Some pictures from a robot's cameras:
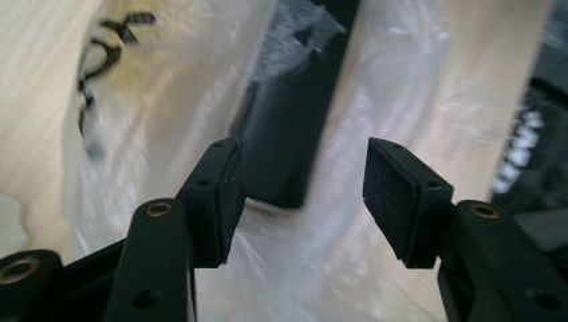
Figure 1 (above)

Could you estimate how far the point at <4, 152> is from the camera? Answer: 19.4 centimetres
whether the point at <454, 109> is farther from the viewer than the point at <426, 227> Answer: yep
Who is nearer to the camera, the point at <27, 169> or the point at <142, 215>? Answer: the point at <142, 215>
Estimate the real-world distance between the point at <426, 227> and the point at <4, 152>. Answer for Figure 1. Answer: 25.5 centimetres
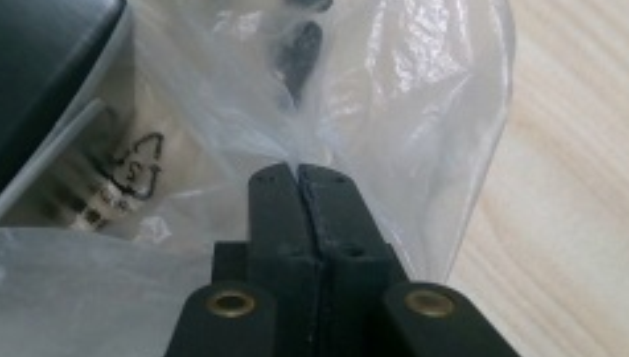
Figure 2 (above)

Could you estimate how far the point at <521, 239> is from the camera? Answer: 14.7 centimetres
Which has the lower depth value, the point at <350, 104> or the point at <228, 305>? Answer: the point at <228, 305>
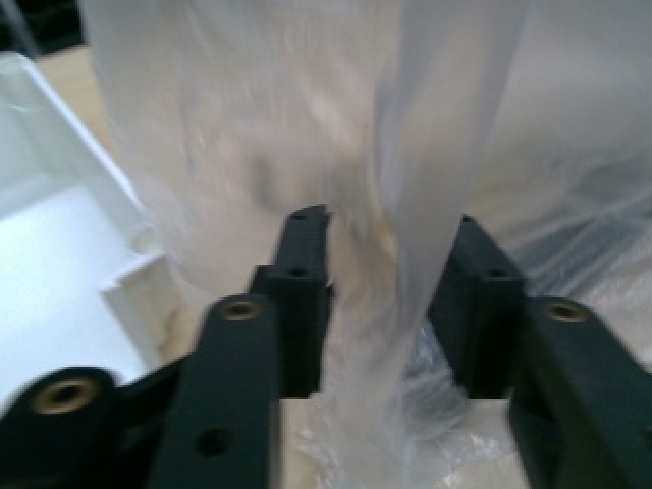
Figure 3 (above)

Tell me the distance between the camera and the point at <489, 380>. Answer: 8.2 centimetres
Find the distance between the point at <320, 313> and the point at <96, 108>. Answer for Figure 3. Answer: 35.4 centimetres
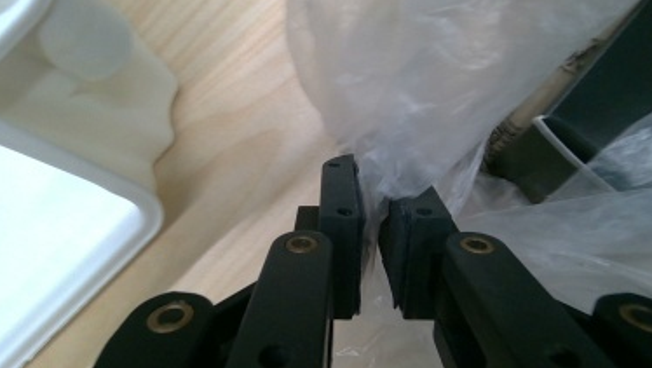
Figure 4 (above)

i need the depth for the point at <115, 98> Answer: 11.0 centimetres
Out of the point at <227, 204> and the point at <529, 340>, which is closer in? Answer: the point at <529, 340>
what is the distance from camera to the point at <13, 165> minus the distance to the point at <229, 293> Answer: 2.4 centimetres
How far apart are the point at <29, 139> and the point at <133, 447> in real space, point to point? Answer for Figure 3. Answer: 30.4 centimetres
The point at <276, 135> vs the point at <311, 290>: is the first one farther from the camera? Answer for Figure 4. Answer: yep
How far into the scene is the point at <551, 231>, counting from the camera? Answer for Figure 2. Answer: 14.9 centimetres
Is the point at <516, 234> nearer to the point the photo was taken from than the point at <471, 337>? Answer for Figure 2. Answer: nope
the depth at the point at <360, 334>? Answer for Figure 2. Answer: 7.9 centimetres
